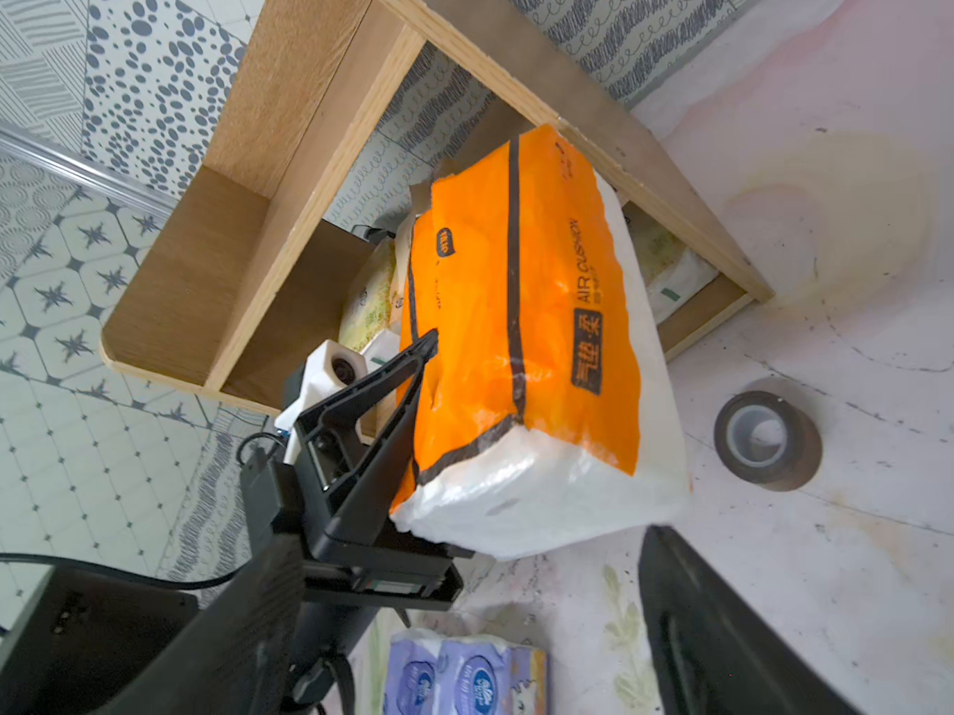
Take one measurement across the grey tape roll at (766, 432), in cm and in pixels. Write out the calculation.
True size: about 5.6 cm
Edge pixels: (742, 479), (792, 403)
Size in the image = sqrt((792 - 742)^2 + (479 - 403)^2) = 91 px
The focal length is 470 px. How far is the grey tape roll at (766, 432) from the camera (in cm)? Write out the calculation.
Depth = focal length * true size / size in the image = 470 * 5.6 / 91 = 28.9 cm
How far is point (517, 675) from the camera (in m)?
0.373
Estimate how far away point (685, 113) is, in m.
0.511
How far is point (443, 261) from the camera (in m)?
0.197
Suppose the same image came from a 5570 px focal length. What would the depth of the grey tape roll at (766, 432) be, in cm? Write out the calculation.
Depth = focal length * true size / size in the image = 5570 * 5.6 / 91 = 342.8 cm
